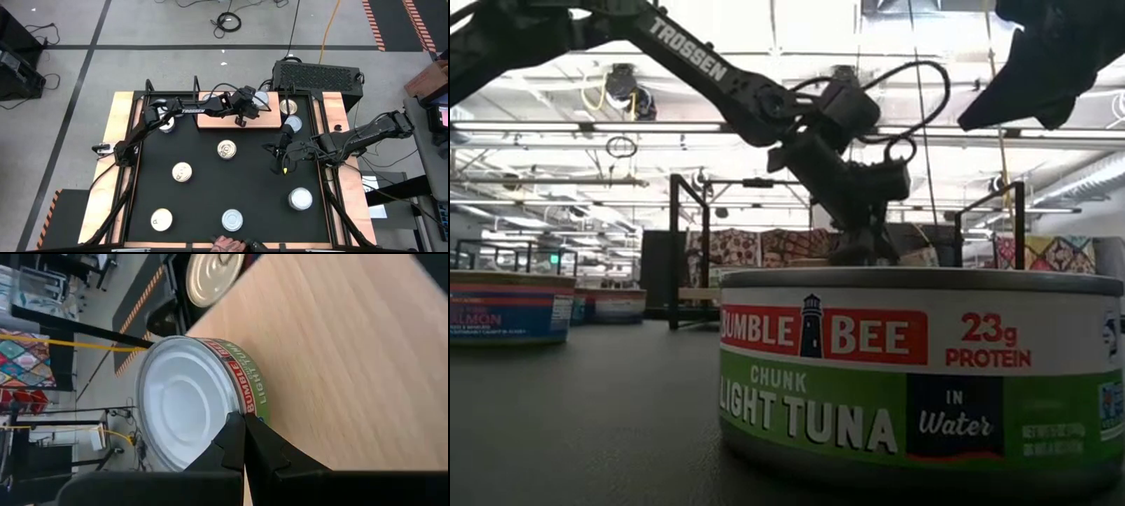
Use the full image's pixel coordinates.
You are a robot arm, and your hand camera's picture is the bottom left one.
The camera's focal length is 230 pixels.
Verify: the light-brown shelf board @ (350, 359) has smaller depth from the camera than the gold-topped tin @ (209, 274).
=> Yes.
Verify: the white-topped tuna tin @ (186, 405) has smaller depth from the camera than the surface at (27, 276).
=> Yes.
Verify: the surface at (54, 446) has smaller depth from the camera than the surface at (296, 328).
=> No.
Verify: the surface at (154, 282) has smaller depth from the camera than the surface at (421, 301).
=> No.
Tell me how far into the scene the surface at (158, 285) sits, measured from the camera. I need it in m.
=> 2.18 m.
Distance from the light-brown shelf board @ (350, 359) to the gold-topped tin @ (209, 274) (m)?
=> 0.16 m.
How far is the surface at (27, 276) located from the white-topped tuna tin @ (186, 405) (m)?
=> 5.27 m.
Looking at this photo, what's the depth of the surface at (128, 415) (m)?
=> 2.38 m.
